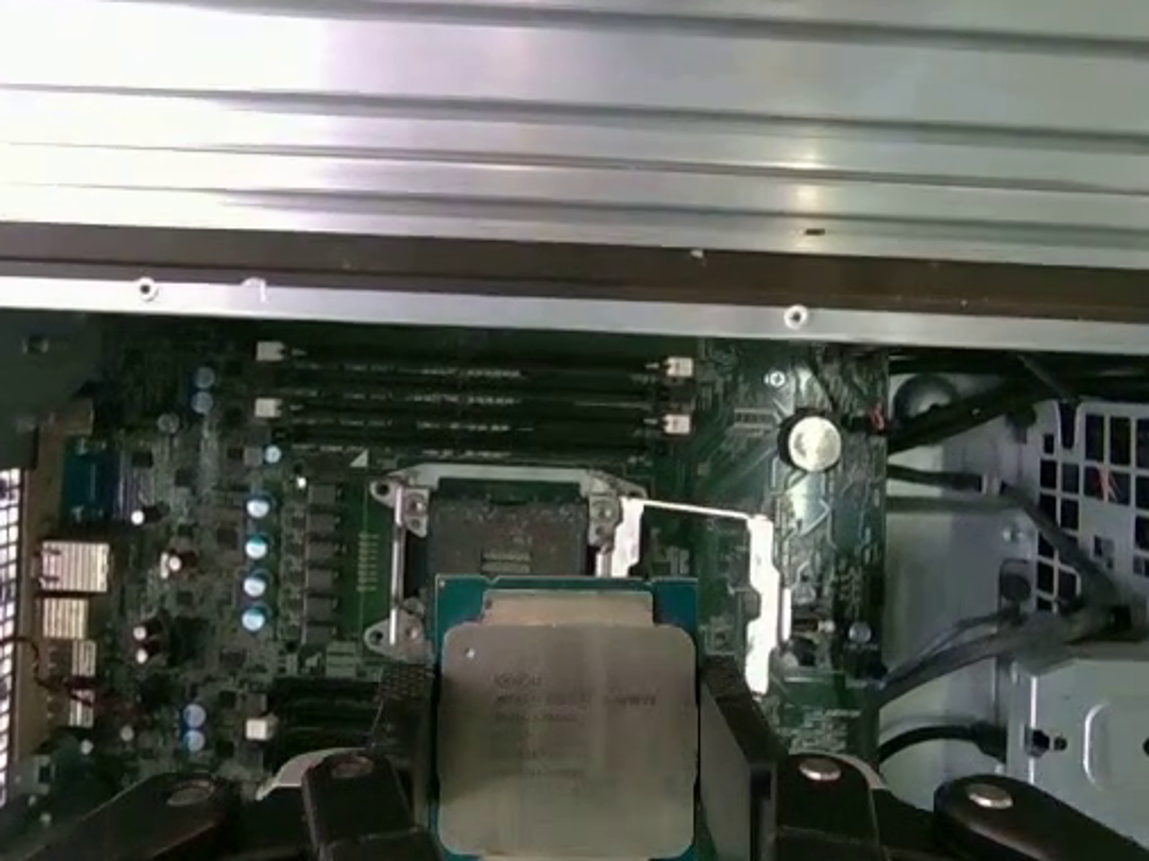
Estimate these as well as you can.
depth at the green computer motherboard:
33.4 centimeters
